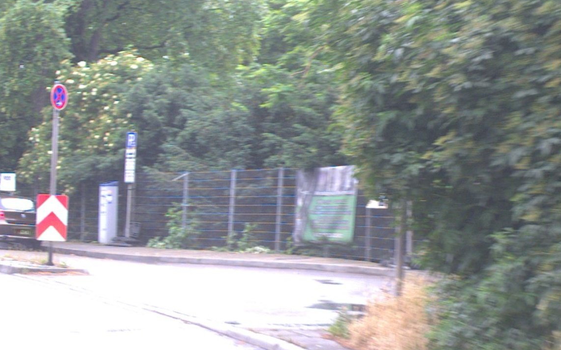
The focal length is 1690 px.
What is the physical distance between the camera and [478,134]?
39.3ft

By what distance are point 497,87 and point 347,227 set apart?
895 inches

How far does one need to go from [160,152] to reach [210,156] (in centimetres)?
218

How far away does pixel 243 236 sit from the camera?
39.5 meters

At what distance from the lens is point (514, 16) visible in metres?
11.9

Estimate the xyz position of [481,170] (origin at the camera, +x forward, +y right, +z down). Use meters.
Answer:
(12.33, 1.47, -0.03)

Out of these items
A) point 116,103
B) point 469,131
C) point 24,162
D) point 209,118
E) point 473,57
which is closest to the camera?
point 473,57

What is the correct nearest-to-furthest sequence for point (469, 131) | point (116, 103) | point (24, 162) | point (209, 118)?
point (469, 131), point (209, 118), point (116, 103), point (24, 162)

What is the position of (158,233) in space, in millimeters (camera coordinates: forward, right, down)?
(45751, -3307, 1575)

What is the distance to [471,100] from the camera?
38.8ft

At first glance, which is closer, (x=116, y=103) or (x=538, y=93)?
(x=538, y=93)

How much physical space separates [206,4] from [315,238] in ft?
59.1

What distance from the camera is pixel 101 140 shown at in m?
46.4

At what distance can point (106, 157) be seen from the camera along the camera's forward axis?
147 ft

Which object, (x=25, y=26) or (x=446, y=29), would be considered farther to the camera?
(x=25, y=26)

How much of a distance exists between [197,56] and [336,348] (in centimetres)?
4208

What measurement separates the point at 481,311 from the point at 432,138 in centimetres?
143

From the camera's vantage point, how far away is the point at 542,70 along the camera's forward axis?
11.7m

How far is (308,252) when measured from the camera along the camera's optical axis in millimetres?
36458

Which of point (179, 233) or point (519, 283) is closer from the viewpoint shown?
point (519, 283)

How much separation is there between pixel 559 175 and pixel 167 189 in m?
33.5

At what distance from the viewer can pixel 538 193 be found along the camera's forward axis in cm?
1163

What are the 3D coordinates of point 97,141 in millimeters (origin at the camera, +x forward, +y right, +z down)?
(46596, -5043, -916)
